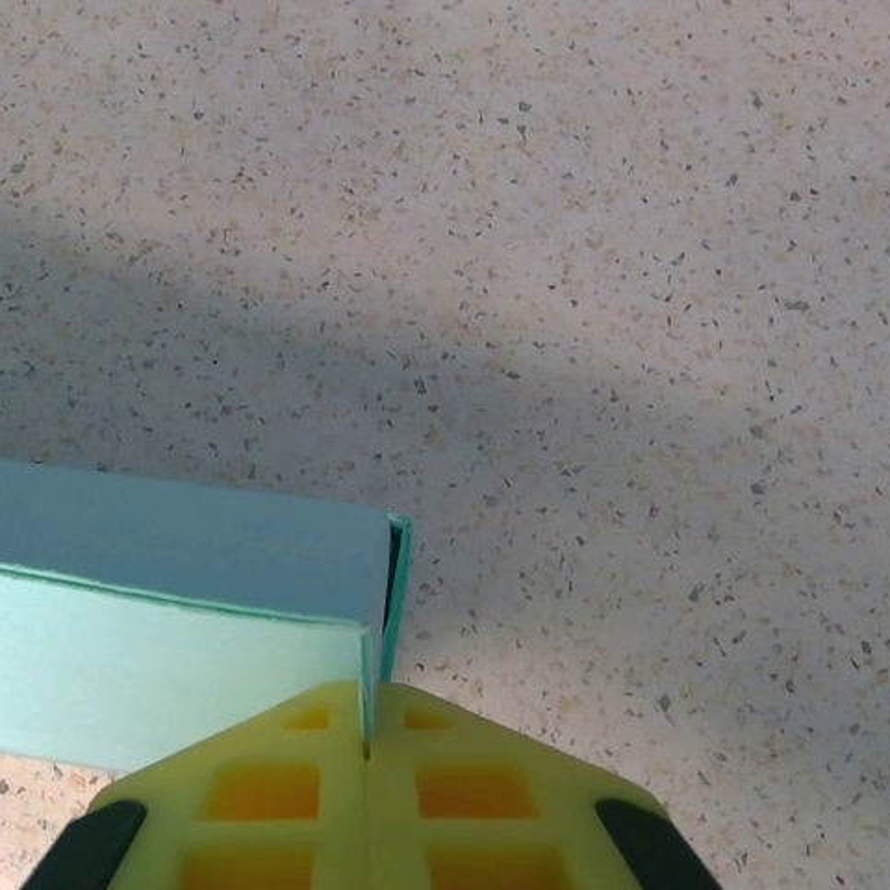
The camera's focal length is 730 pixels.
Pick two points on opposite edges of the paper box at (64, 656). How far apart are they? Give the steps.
Physical size ≈ 4.3 cm
Edges: (52, 759), (87, 474)
Size in the image = √((87 − 52)² + (759 − 474)²) = 287 px
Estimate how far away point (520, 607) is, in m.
0.20
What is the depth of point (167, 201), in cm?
23.7
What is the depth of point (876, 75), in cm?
24.4
